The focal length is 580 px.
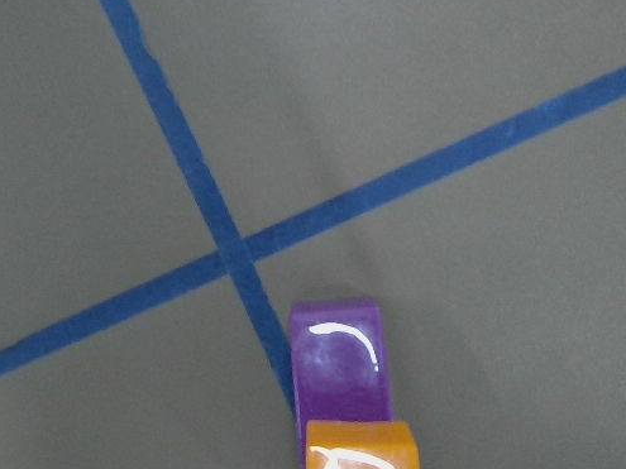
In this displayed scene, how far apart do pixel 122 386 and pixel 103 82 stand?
0.386 feet

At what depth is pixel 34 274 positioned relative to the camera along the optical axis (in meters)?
0.224

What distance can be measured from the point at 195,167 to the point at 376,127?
0.228 feet

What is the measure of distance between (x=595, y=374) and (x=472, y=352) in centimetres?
4.5

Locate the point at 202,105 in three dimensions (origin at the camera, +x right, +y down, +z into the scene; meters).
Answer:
(-0.042, -0.049, 0.219)

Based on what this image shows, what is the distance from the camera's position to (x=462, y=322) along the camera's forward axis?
0.222m

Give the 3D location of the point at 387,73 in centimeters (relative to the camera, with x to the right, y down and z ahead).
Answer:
(2.7, -5.9, 21.6)

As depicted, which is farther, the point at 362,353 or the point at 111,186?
the point at 111,186

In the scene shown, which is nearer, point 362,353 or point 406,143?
point 362,353

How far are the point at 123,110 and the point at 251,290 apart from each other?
3.31 inches

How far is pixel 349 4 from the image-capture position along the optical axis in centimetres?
21.5

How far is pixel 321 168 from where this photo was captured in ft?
0.719

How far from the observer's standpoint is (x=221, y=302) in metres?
0.223

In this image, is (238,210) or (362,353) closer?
(362,353)

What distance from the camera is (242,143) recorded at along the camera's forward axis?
21.9 centimetres

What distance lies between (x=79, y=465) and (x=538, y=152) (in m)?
0.213

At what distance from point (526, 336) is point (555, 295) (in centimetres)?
1.9

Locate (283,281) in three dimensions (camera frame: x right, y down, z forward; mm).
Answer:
(-11, 18, 222)

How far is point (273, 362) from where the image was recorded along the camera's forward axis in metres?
0.223

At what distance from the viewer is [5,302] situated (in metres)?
0.225

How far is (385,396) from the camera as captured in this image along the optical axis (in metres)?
0.195
